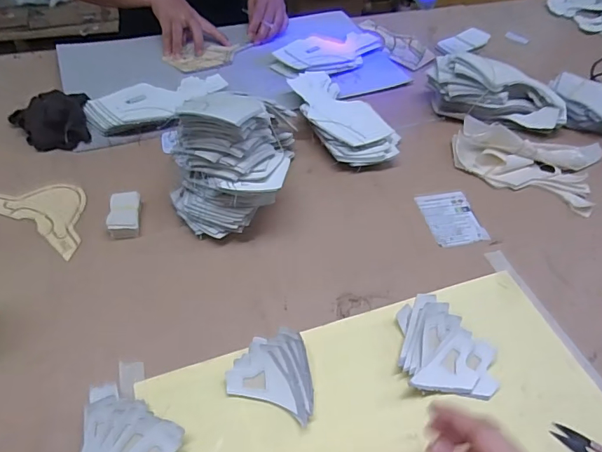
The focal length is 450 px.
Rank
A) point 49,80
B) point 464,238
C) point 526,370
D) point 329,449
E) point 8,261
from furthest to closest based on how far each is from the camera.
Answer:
point 49,80
point 464,238
point 8,261
point 526,370
point 329,449

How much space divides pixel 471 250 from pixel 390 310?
14.7 cm

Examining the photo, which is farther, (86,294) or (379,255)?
(379,255)

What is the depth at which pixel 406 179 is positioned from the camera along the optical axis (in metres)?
0.637

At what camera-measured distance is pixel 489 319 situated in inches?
19.44

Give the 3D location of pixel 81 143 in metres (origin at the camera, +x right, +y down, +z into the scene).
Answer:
(-0.314, -0.118, 0.643)

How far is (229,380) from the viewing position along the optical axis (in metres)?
0.434

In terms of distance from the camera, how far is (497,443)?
0.326 m

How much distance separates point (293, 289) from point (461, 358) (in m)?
0.191

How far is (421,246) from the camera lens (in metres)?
0.566

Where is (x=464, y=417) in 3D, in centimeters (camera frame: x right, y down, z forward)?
(12.5, 14.6, 34.3)

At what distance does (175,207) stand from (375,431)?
0.340 m

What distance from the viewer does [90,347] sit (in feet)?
1.523

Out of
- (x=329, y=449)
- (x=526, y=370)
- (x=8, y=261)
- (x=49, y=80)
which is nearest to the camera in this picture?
(x=329, y=449)

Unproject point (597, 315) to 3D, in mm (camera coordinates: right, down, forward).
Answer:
(340, 103, 516)

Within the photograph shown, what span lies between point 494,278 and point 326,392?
244 mm

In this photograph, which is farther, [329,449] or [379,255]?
[379,255]

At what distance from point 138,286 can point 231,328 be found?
0.120 m

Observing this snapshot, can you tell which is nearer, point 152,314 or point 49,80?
point 152,314

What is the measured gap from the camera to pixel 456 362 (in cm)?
45.4

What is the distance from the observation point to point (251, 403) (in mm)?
428

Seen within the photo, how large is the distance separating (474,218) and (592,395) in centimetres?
24.1

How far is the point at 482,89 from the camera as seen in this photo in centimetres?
67.8
